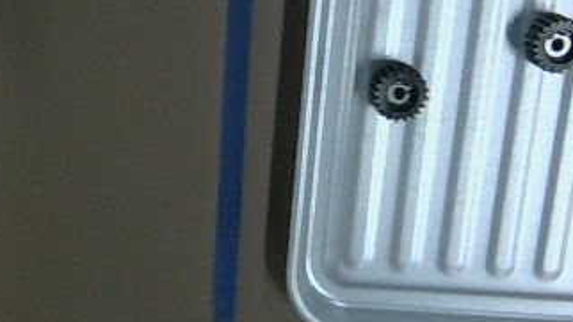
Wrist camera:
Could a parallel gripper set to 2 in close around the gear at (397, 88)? yes
